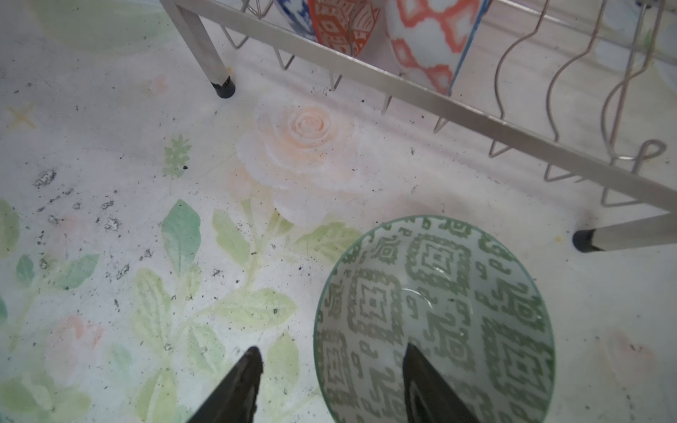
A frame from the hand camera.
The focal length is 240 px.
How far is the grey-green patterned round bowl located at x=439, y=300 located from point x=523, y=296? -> ~0.049 meters
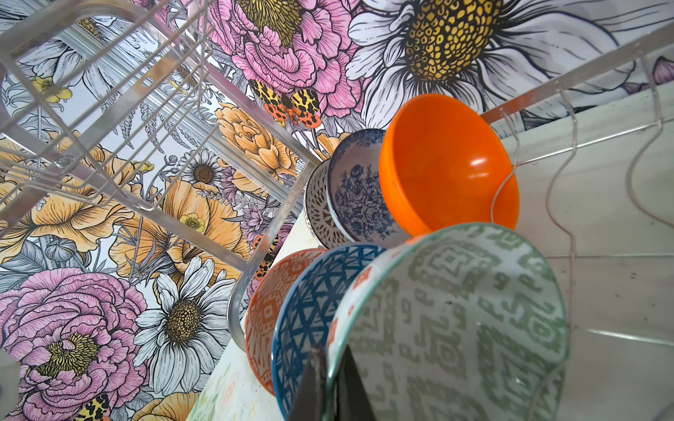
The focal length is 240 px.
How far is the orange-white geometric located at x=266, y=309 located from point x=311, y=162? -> ~0.188 meters
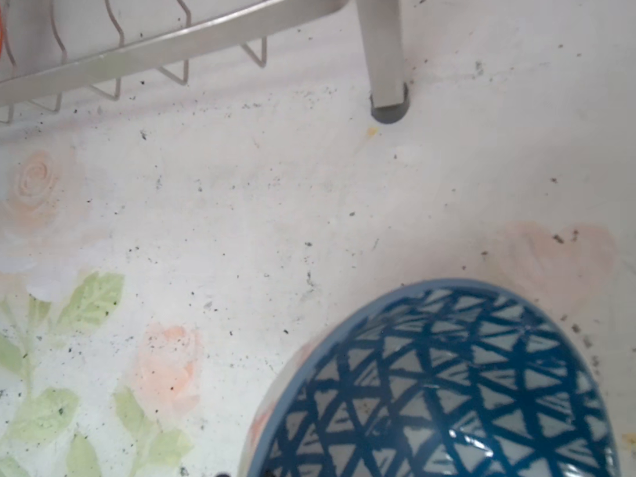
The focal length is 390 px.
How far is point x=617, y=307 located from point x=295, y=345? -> ~0.119 meters
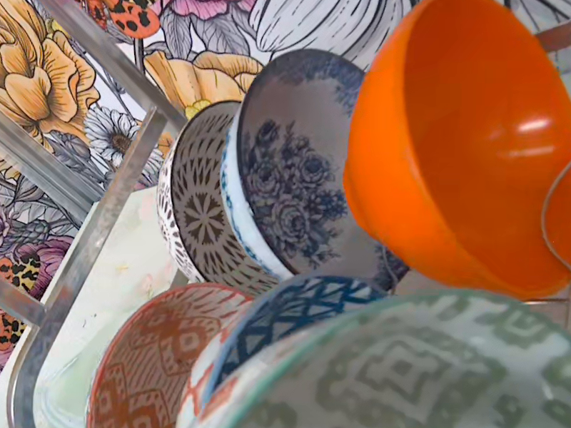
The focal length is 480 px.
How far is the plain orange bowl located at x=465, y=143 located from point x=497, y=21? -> ~0.045 meters
